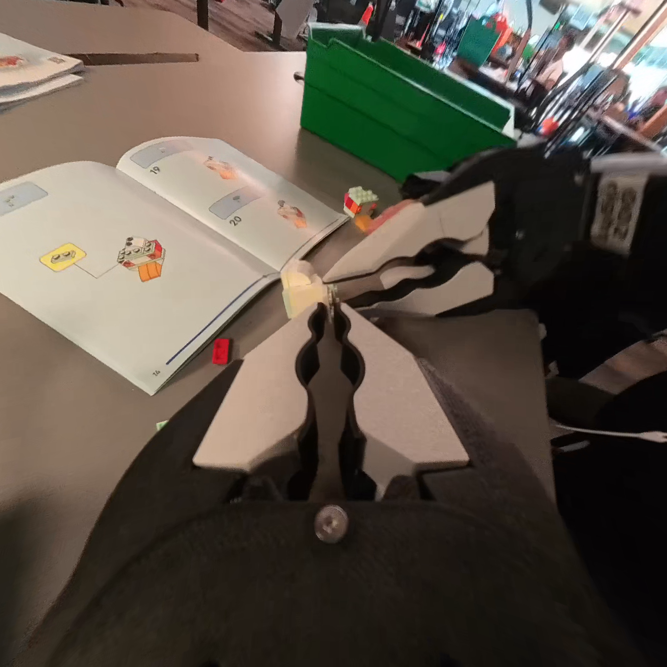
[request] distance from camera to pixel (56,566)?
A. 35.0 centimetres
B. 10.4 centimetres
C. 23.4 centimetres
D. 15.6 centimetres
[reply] B
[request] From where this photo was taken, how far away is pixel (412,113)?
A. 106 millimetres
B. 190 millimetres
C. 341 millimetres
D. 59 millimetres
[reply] C
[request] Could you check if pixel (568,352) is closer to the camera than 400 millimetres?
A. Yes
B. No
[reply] B
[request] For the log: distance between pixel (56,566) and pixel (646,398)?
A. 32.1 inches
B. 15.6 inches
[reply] B
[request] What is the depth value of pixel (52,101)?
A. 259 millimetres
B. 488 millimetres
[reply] A
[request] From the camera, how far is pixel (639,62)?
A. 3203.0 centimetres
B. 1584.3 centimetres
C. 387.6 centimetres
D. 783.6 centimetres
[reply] C
